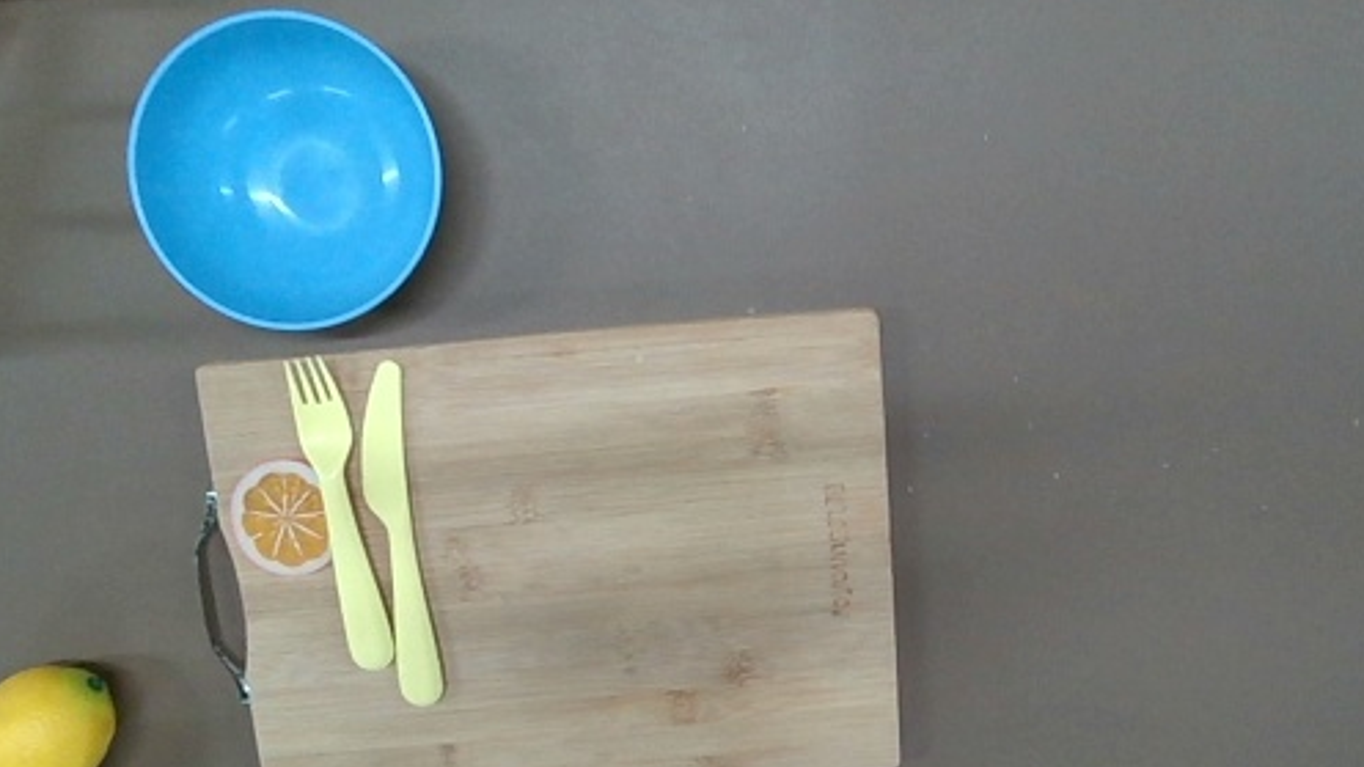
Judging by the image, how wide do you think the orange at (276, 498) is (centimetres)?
5

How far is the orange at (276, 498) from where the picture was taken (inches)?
20

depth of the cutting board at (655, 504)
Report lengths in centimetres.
52

